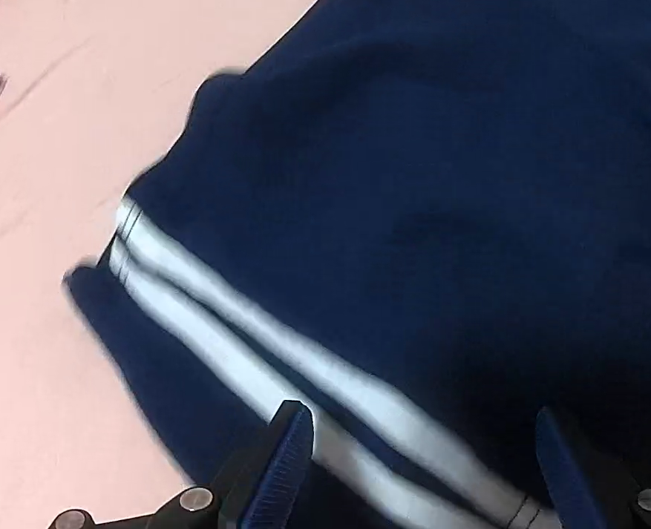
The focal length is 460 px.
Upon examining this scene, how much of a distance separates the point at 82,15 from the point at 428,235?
1.167 ft

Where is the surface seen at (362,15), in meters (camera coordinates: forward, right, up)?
(0.180, 0.011, 0.109)

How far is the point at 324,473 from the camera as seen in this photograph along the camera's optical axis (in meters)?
0.129

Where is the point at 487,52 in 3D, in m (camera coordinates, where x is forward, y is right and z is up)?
(0.153, 0.058, 0.082)

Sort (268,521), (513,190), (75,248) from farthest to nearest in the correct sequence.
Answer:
(75,248) > (513,190) > (268,521)

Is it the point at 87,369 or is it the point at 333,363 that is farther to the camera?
the point at 87,369

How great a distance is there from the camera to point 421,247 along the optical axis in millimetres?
136

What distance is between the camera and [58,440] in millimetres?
173

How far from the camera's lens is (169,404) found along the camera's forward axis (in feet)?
0.499

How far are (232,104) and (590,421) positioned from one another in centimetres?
17.2

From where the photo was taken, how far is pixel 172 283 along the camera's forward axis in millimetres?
165

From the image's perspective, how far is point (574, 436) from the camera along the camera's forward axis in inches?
3.31

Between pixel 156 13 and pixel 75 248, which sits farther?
pixel 156 13

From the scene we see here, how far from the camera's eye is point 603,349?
10.9cm

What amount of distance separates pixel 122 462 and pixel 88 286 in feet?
0.250

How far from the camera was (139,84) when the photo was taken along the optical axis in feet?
0.752

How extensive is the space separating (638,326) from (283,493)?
10.5 centimetres

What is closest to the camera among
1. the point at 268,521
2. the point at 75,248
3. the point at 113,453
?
the point at 268,521

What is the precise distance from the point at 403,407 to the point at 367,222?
59mm

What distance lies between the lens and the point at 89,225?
0.670 feet

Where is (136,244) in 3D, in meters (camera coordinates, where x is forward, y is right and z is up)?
(0.176, -0.078, 0.008)

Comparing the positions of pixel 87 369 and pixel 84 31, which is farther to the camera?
pixel 84 31
